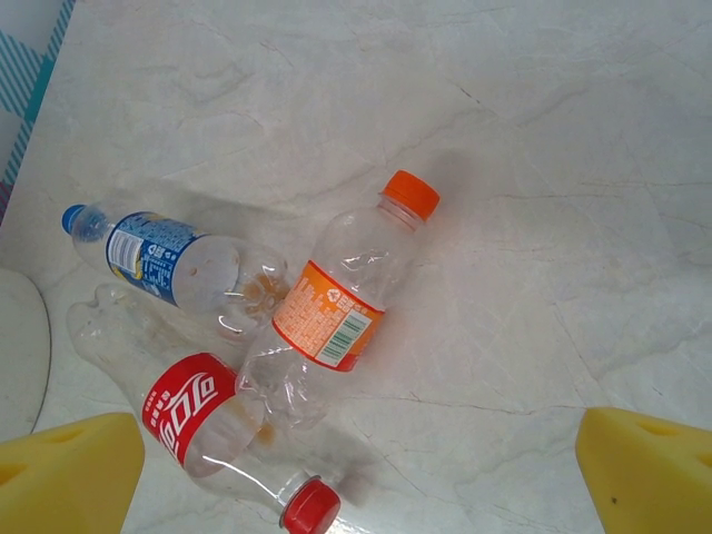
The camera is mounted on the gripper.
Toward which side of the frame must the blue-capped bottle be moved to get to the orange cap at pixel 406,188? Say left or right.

right

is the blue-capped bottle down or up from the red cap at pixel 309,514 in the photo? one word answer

up

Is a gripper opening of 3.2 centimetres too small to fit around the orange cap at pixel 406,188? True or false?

false

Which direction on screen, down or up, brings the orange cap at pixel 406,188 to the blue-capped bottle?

down

